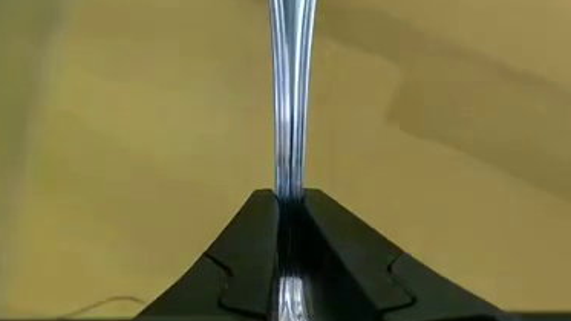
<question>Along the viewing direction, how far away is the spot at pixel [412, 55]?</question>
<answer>~12 cm</answer>
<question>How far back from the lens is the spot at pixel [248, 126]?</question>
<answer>~13 cm</answer>
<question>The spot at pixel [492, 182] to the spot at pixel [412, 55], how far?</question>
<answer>~4 cm</answer>
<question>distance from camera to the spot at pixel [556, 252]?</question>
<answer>~12 cm</answer>
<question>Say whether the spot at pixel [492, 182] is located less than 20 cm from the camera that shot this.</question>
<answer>Yes</answer>
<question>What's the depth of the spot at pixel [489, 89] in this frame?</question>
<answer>~12 cm</answer>
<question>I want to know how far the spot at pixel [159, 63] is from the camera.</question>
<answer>~13 cm</answer>
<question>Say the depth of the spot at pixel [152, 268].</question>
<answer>~14 cm</answer>
